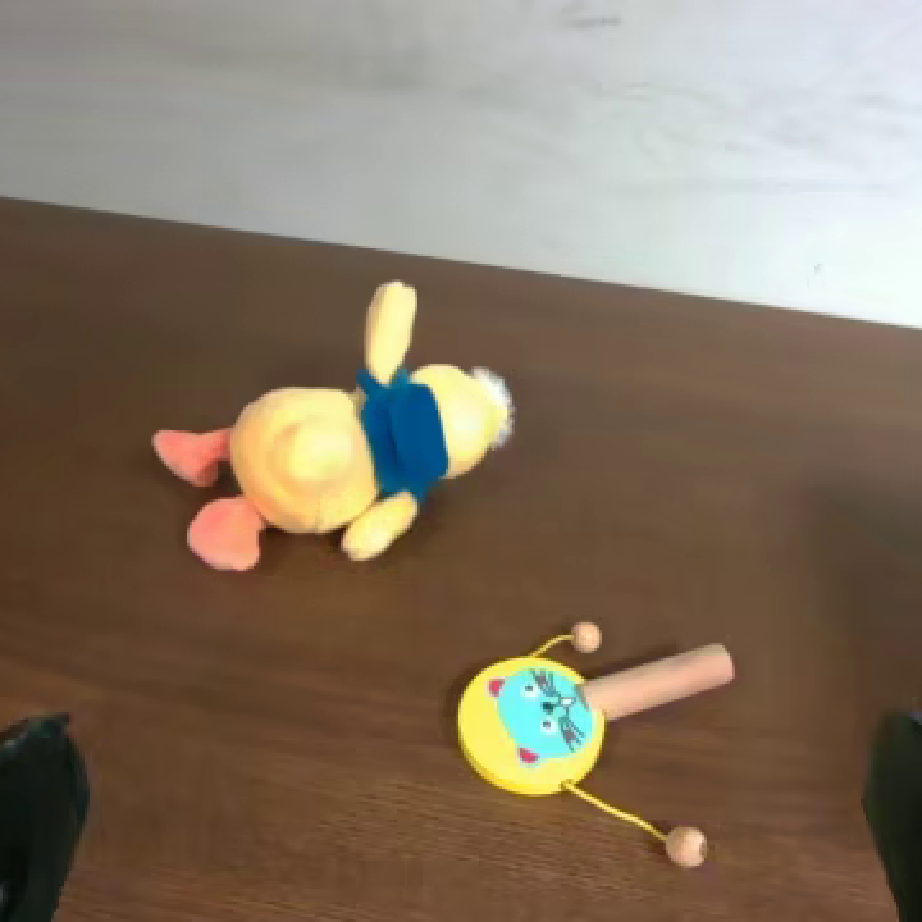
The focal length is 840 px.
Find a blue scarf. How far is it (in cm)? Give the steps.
Location: (403, 423)
Opposite edges: (393, 376), (415, 497)
Span in pixels = sqrt((415 - 393)^2 + (497 - 376)^2) = 123 px
Real span: about 5.3 cm
Depth = focal length * real span / span in pixels = 840 * 5.3 / 123 = 36.2 cm
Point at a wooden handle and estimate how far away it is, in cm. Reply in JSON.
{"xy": [623, 692], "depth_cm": 29.3}
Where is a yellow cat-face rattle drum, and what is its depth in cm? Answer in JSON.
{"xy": [533, 713], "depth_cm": 28.2}
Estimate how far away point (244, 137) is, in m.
0.596
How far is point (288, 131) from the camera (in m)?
0.588
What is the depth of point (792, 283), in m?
0.590
